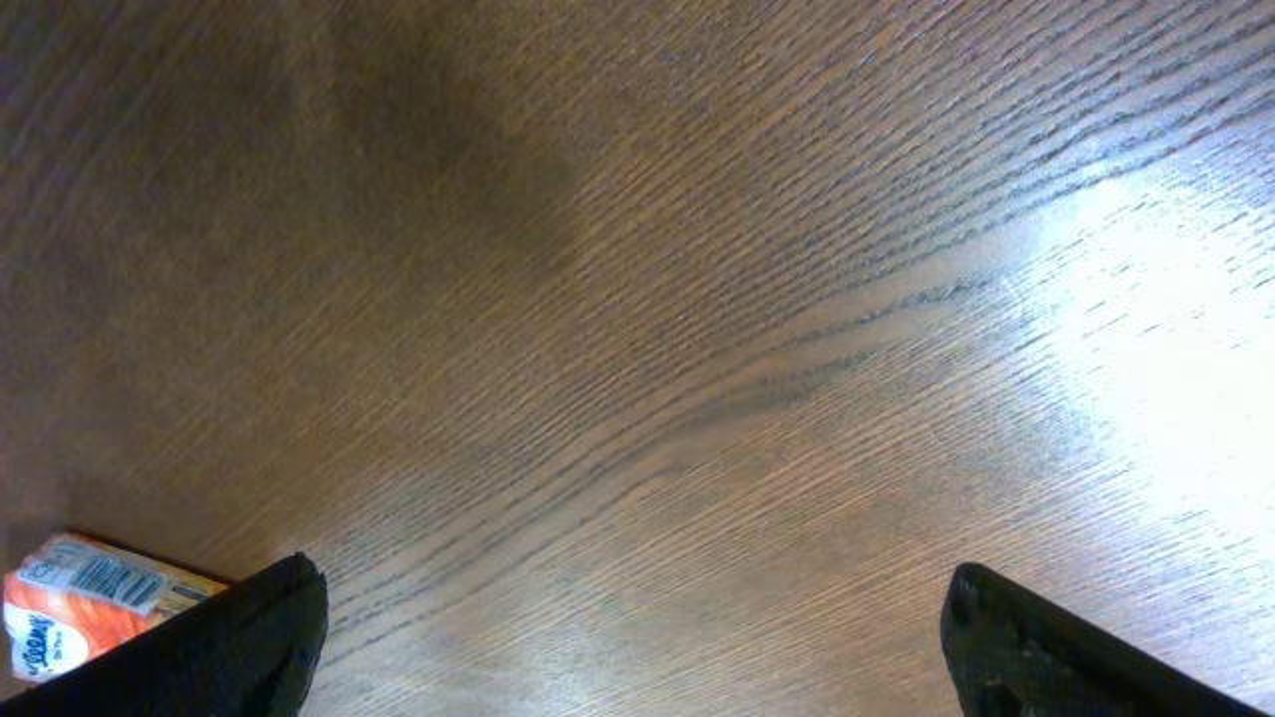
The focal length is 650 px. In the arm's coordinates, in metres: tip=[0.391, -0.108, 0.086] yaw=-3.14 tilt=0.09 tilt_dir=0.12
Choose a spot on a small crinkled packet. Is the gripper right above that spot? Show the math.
Small crinkled packet: at (90, 594)
Spot straight below the gripper: (663, 342)
Offset right in the image: about -0.191 m
Offset up in the image: about -0.095 m
Image right, in the arm's axes = (cos(yaw), sin(yaw)) = (cos(-3.14), sin(-3.14)) = (-1.000, -0.002)
Image up, in the arm's axes = (-sin(yaw), cos(yaw)) = (0.002, -1.000)
Move = offset right * image right + offset up * image up = -0.191 * (-1.000, -0.002) + (-0.095) * (0.002, -1.000) = (0.191, 0.095) m
Goal = tip + move = (0.391, -0.108) + (0.191, 0.095) = (0.582, -0.013) m
Distance to move = sqrt(0.191^2 + 0.095^2) = 0.213 m
Lined up (within 0.02 m)? 0.213 >= 0.02, so no
